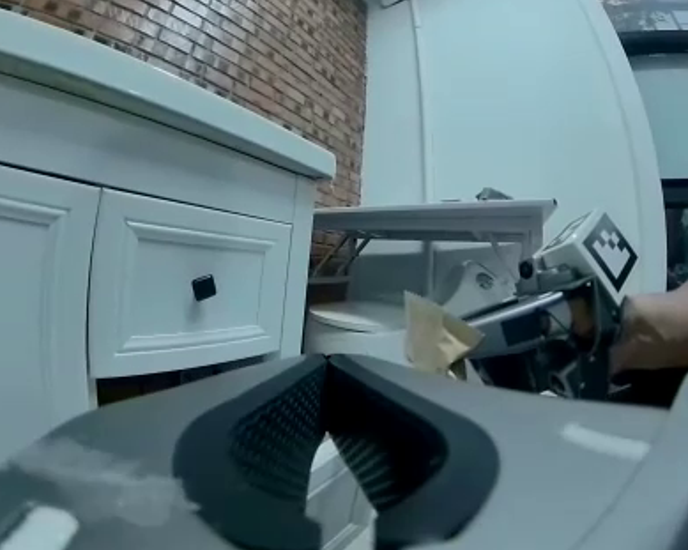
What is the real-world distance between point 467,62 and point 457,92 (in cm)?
17.6

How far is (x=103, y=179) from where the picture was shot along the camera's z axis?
0.213 m

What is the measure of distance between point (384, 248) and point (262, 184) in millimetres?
891

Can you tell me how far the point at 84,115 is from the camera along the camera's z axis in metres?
0.175

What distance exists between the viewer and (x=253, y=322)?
16.49 inches

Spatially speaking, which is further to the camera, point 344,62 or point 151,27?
point 344,62

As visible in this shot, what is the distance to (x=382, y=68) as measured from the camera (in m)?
1.194

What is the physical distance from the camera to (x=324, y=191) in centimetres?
111.5

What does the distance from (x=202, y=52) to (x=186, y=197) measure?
709 millimetres

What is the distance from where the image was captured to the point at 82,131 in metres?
0.179

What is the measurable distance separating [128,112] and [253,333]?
36.1 cm

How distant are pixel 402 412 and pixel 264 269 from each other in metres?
0.367

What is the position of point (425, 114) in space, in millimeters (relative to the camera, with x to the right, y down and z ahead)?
(404, -739, 1093)

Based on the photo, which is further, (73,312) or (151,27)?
(151,27)

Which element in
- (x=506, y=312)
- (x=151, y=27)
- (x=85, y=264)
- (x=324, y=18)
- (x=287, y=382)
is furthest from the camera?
(x=324, y=18)

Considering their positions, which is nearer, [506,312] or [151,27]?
[506,312]

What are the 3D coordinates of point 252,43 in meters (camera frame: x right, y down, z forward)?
(-0.326, -0.836, 0.703)

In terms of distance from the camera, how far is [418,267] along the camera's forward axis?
1148 millimetres

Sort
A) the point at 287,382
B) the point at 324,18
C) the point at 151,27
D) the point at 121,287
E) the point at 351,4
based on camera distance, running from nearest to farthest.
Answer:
the point at 287,382 < the point at 121,287 < the point at 151,27 < the point at 324,18 < the point at 351,4

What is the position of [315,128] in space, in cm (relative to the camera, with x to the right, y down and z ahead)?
(-11.3, -62.3, 101.7)

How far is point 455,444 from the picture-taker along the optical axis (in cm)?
5.5

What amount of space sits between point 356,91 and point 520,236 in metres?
1.083

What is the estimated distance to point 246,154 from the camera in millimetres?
350
